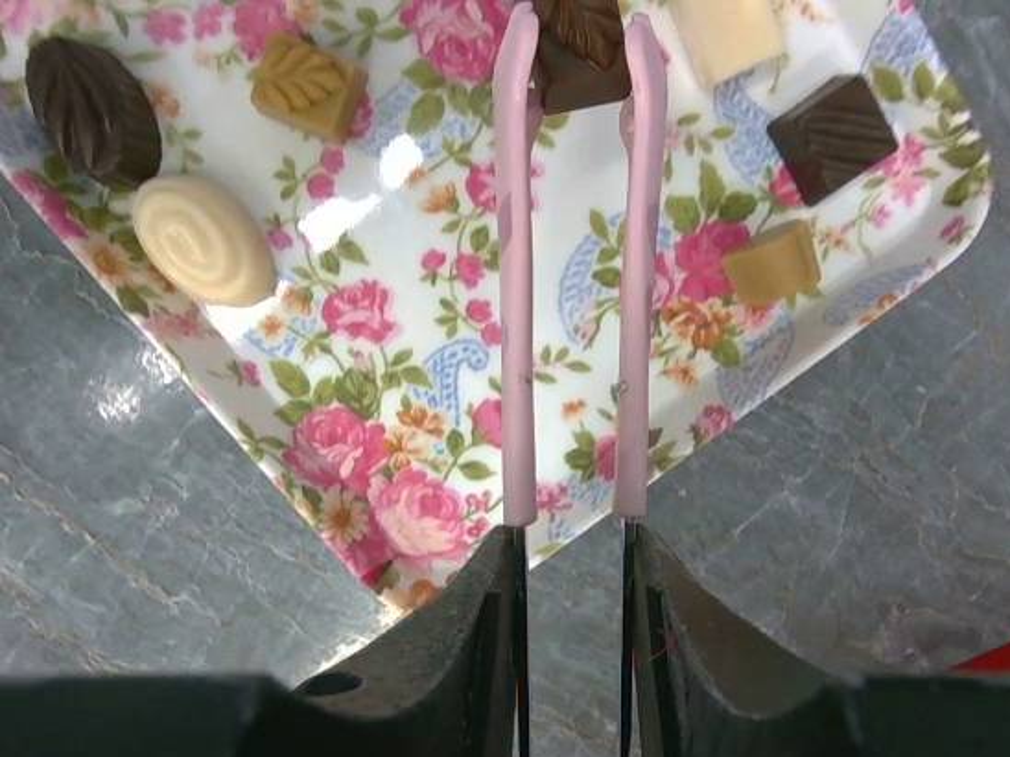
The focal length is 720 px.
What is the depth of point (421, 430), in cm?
21.0
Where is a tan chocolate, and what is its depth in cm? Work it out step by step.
Position in the image: (308, 91)
Opposite edges: (293, 125), (322, 49)
Size in pixels = √((322 - 293)² + (125 - 49)²) = 81 px
Actual size ≈ 1.9 cm
Distance = focal length × actual size / size in pixels = 720 × 1.9 / 81 = 16.9 cm
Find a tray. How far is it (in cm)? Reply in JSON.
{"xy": [354, 382], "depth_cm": 20.5}
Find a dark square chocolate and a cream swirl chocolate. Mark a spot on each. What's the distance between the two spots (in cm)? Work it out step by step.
Dark square chocolate: at (830, 139), depth ≈ 19.1 cm
Cream swirl chocolate: at (198, 234), depth ≈ 18.1 cm
Offset across the image ≈ 16.6 cm
Depth offset = 19.1 - 18.1 = 1.0 cm
Total distance = √(offset across the image² + depth offset²) = √(16.6² + 1.0²) = 16.6 cm
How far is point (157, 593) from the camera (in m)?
0.215
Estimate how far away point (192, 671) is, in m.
0.220
